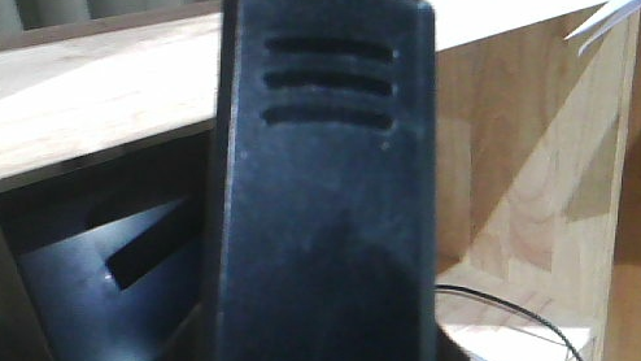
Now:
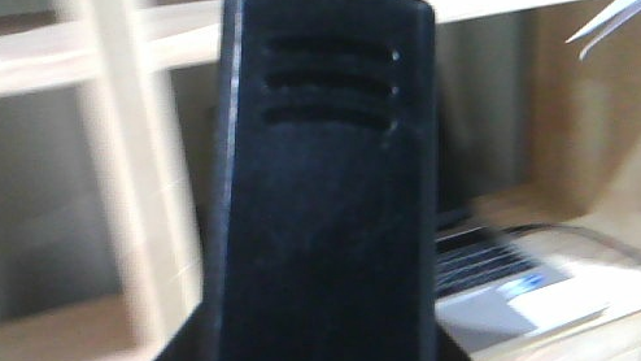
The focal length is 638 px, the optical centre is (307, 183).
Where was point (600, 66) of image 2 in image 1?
[460, 101]
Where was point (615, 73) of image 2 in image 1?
[478, 108]
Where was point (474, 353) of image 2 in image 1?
out of view
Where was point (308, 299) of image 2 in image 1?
moved
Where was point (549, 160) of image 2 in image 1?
hidden
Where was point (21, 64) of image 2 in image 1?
out of view
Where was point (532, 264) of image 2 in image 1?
hidden
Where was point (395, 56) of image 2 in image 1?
moved
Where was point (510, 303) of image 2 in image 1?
out of view
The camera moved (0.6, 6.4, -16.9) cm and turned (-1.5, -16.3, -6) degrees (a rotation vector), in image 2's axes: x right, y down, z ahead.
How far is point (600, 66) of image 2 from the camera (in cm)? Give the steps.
Match in image 1: (460, 101)
Lens distortion: small
With the camera's turn undone = (460, 101) rotated by (1.5, 16.3, 6) degrees = (683, 102)
Shift in x = 683 - 600 = 83 px
Pixels from centre = 683 - 307 = 376 px
Depth = (focal length · move right - pixels from centre · move ahead) / shift = (638 · 0.6 - 376 · (-16.9)) / 83 = (382.8 - (-6354.4)) / 83 = 6737.2 / 83 = 81.2 cm
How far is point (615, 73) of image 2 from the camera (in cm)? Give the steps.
Match in image 1: (478, 108)
Lens distortion: small
With the camera's turn undone = (478, 108) rotated by (1.5, 16.3, 6) degrees = (705, 111)
Shift in x = 705 - 615 = 90 px
Pixels from centre = 705 - 307 = 398 px
Depth = (focal length · move right - pixels from centre · move ahead) / shift = (638 · 0.6 - 398 · (-16.9)) / 90 = (382.8 - (-6726.2)) / 90 = 7109 / 90 = 79.0 cm
